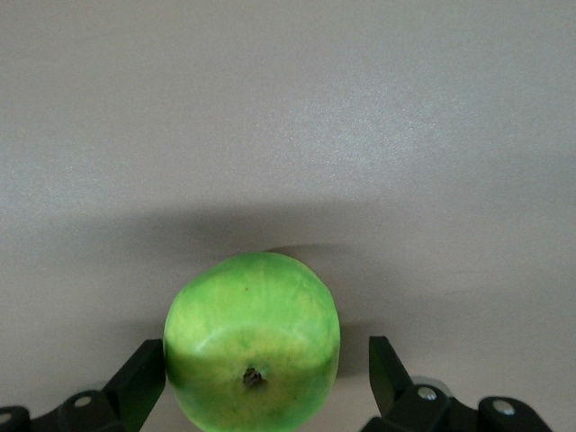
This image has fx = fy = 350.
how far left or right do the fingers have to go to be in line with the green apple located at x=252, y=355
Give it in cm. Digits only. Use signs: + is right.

-0.4

